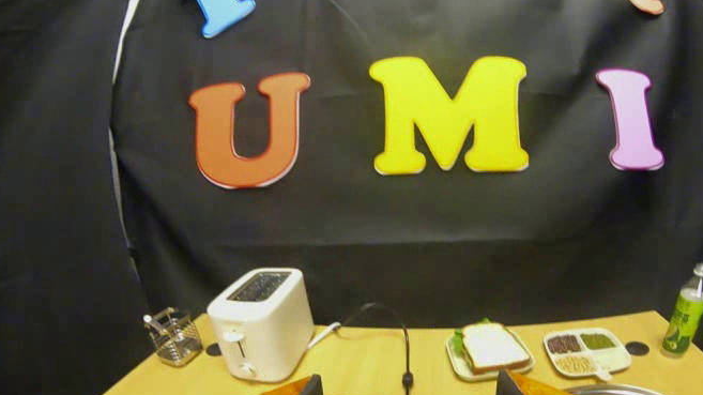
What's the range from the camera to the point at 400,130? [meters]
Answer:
0.738 meters
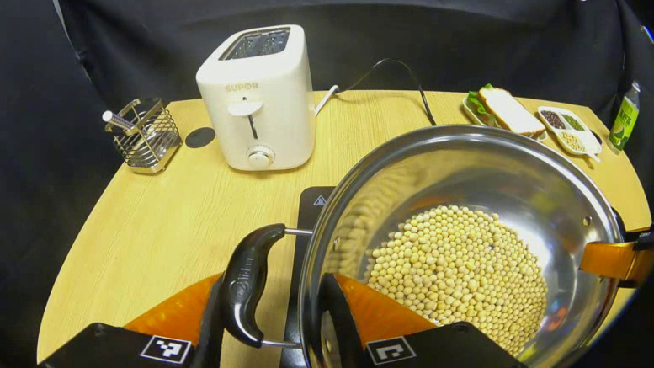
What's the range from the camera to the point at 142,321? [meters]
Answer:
0.076 meters
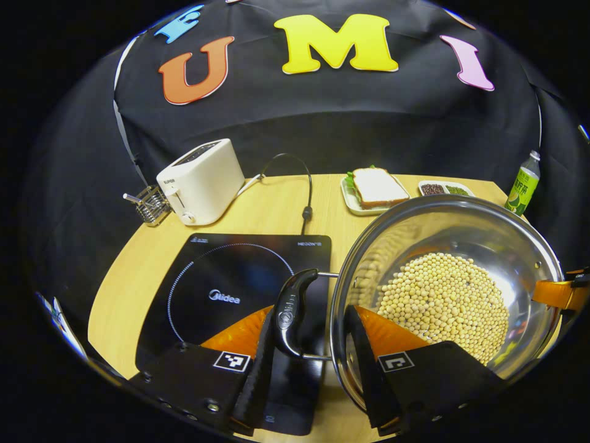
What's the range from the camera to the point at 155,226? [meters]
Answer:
0.470 meters
